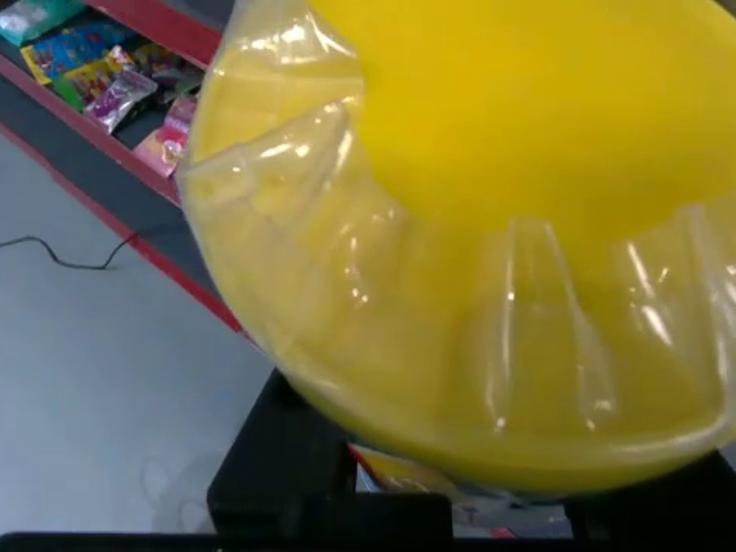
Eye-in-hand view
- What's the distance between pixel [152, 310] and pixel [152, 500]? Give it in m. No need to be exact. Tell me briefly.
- They're about 0.5 metres apart.
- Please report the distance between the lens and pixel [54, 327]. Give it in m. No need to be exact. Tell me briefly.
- Roughly 1.4 metres from the viewpoint.
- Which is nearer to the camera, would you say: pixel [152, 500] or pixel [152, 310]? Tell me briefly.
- Pixel [152, 500] is closer to the camera.
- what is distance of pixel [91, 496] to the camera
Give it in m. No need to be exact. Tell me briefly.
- It's roughly 1.2 metres from the lens.
